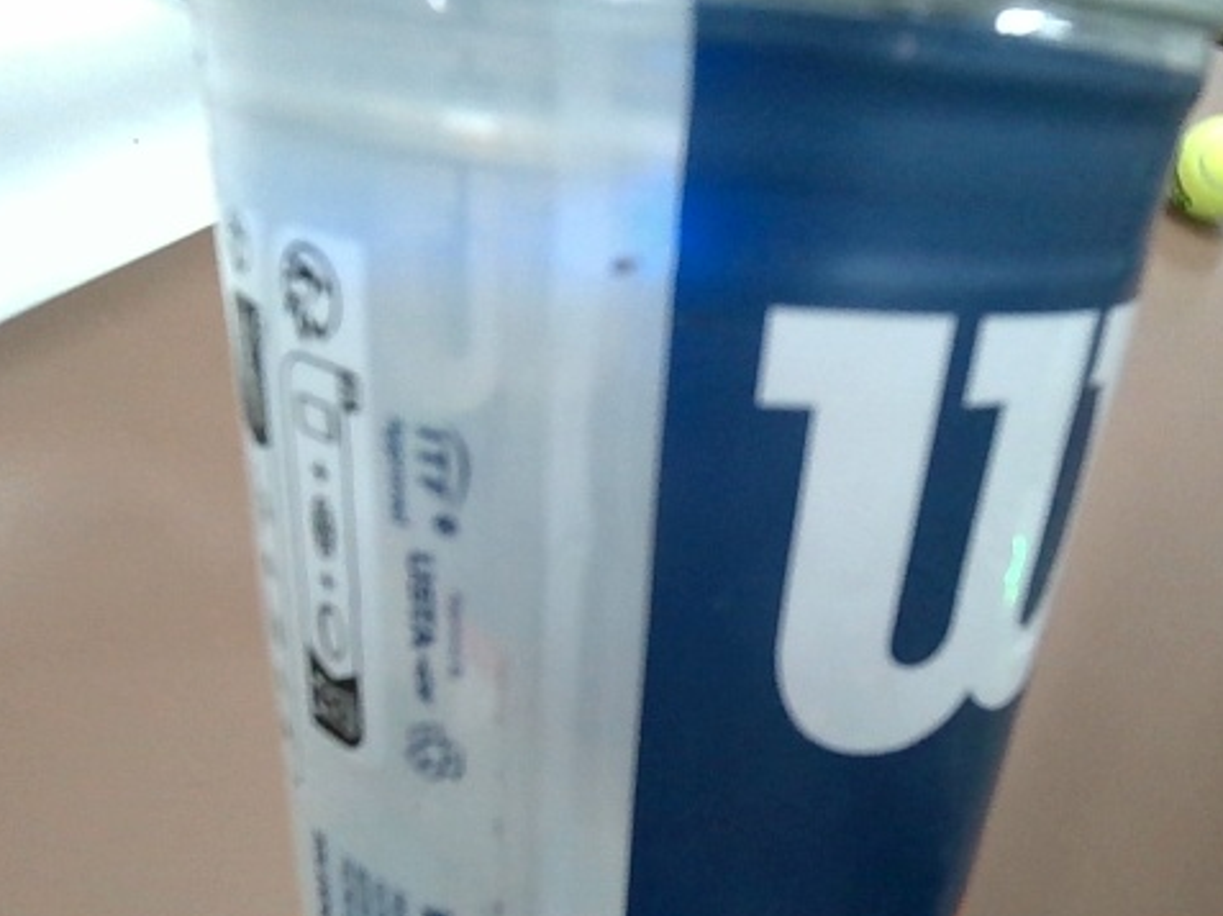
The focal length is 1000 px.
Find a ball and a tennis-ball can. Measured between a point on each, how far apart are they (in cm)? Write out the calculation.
Ball: pixel (1221, 173), depth ≈ 70.9 cm
Tennis-ball can: pixel (678, 273), depth ≈ 5.5 cm
Offset across the image ≈ 46.2 cm
Depth offset = 70.9 - 5.5 = 65.4 cm
Distance = √(offset across the image² + depth offset²) = √(46.2² + 65.4²) = 80.1 cm
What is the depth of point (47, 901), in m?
0.291
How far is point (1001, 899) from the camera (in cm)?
36.4
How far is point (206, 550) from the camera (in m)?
0.376
